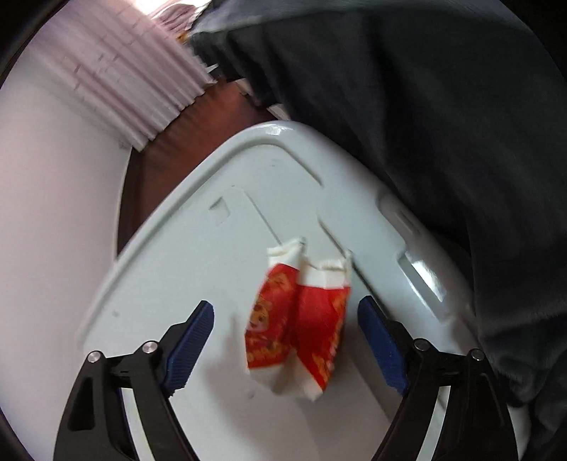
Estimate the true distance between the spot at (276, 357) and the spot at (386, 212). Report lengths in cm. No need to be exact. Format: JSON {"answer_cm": 10}
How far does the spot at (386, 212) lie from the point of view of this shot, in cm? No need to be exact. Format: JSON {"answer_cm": 11}
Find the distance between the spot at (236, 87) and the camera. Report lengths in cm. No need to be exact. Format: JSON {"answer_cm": 111}
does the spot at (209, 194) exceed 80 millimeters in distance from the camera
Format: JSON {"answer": true}
